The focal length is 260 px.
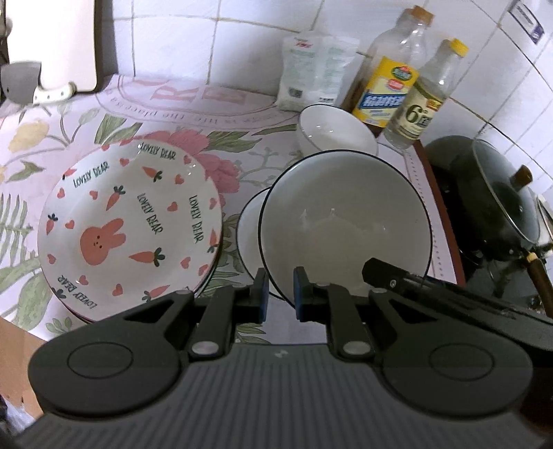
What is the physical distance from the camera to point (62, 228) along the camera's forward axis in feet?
0.650

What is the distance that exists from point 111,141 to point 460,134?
2.269ft

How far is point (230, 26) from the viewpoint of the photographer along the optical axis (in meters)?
0.324

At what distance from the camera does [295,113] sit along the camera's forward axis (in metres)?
0.418

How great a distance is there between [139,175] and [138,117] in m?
0.143

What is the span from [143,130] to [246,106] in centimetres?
17.2

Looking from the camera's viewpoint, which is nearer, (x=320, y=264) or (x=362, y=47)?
(x=320, y=264)

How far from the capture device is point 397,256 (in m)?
0.176

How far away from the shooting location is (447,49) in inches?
11.76

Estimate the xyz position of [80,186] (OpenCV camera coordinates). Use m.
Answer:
(-0.221, -0.030, 0.223)

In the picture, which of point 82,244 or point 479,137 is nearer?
point 82,244

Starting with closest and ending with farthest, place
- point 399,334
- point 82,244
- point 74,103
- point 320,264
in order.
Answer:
1. point 399,334
2. point 320,264
3. point 82,244
4. point 74,103

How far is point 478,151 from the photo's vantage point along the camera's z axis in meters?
0.370

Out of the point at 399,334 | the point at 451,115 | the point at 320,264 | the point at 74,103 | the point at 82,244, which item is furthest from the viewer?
the point at 451,115

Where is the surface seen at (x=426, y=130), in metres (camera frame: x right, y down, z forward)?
(0.326, -0.183, 0.482)

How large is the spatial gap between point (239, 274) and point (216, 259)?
0.161 feet

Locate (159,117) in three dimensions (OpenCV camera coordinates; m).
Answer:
(-0.183, -0.147, 0.344)

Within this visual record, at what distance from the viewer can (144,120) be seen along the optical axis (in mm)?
335

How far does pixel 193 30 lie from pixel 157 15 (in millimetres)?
71

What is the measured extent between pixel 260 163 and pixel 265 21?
23.1 cm

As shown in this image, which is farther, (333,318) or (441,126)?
(441,126)

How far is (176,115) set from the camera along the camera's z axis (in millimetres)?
354

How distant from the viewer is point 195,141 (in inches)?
13.27
